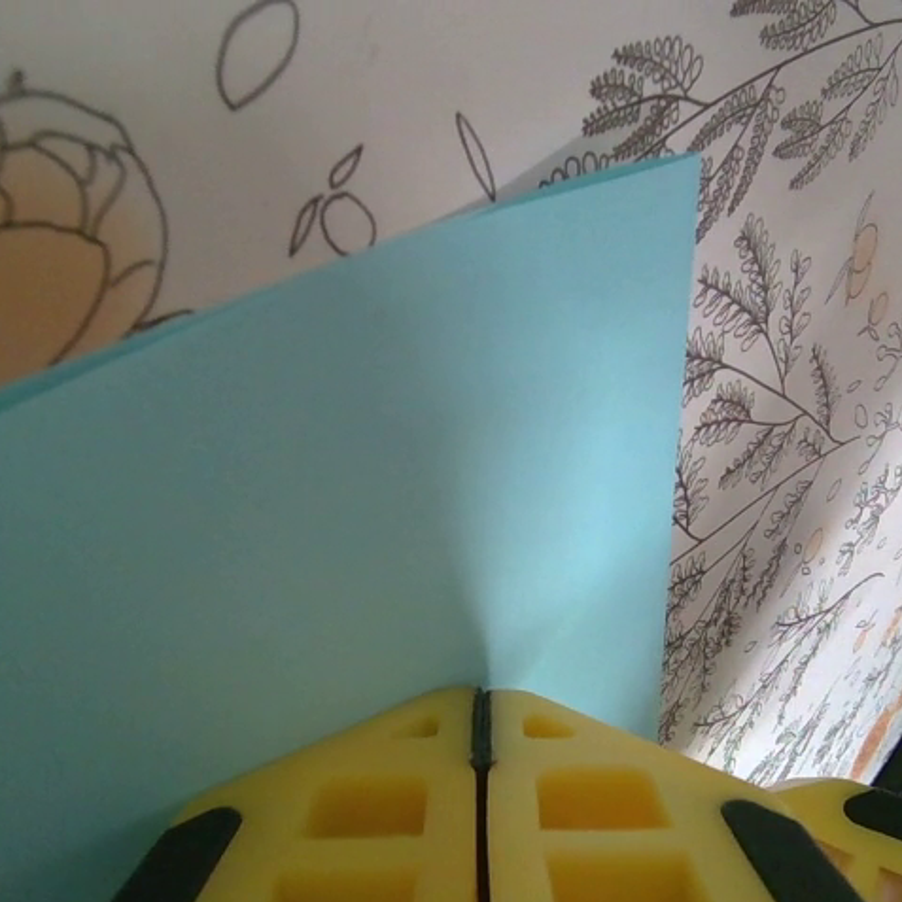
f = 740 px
Question: What left-right shift would put the TCP in line with the blue paper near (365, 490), in cm?
Answer: 1.1 cm left.

Question: Does the robot need to move its hand up or down, as its camera sees things, to point at the blue paper?
Answer: Up.

Question: Let me know the depth of the blue paper. In cm, please.
Answer: 6.8 cm.

